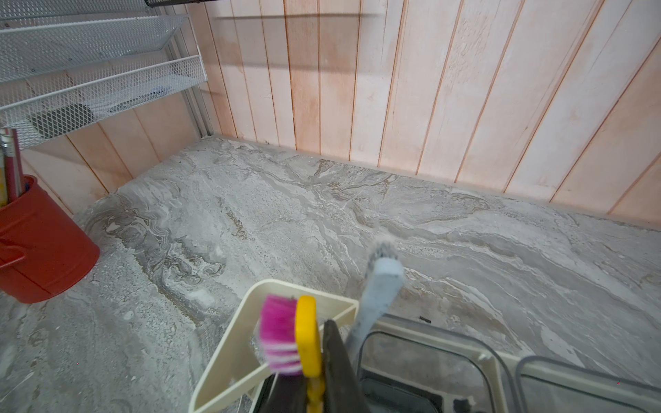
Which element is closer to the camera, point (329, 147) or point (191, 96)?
point (329, 147)

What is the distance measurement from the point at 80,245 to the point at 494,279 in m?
0.532

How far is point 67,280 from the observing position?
0.298m

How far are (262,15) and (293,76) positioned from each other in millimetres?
112

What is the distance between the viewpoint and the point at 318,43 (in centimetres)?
42.6

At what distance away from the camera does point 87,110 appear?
1.185 feet

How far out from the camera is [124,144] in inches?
19.19

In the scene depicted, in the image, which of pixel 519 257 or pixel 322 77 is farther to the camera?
pixel 322 77

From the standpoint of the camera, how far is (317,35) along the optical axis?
420 mm

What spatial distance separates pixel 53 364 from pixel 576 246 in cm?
62.2

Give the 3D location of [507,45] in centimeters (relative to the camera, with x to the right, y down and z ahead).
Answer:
(26.0, -20.1, 31.4)

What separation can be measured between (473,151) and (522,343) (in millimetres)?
282

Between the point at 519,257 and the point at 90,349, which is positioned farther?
the point at 519,257

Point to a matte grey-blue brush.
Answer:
(380, 286)

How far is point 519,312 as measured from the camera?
9.68 inches

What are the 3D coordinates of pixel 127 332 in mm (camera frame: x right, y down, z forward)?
(-210, 134, 257)

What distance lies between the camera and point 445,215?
0.356m

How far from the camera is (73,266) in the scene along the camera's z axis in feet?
0.988
